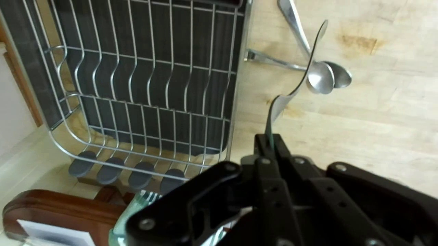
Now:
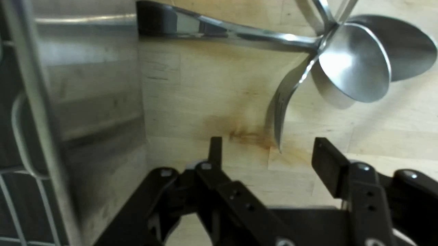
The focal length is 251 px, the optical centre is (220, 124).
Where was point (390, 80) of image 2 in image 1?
[334, 87]
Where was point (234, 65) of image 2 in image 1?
[273, 73]
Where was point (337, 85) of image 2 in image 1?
[313, 87]
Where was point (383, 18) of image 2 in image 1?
[334, 63]
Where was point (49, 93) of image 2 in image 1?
[237, 98]
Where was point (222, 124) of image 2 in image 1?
[264, 97]
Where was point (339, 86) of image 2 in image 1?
[314, 87]
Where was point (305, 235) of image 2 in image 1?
on the gripper
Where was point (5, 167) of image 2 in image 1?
[177, 110]
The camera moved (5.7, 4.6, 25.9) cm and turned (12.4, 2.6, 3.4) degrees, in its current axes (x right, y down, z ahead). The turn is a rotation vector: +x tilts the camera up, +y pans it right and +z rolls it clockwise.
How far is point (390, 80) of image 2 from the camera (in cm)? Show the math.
In image 1: (334, 87)
Lens distortion: small
Corrected for the turn = (334, 87) rotated by (-12.4, -2.6, -3.4) degrees = (319, 136)
Disparity in x = 319 - 390 = -71 px
Pixels from centre = 319 - 220 = 99 px
Depth = (focal length × move right - pixels from centre × move ahead) / disparity = (251 × 5.7 - 99 × 25.9) / (-71) = (1430.7 - 2564.1) / (-71) = -1133.4 / (-71) = 16.0 cm
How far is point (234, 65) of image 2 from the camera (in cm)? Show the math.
In image 1: (273, 73)
Lens distortion: small
Corrected for the turn = (273, 73) rotated by (-12.4, -2.6, -3.4) degrees = (259, 126)
Disparity in y = 126 - 65 = 61 px
Pixels from centre = 126 - 124 = 2 px
Depth = (focal length × move down - pixels from centre × move ahead) / disparity = (251 × 4.6 - 2 × 25.9) / 61 = (1154.6 - 51.8) / 61 = 1102.8 / 61 = 18.1 cm
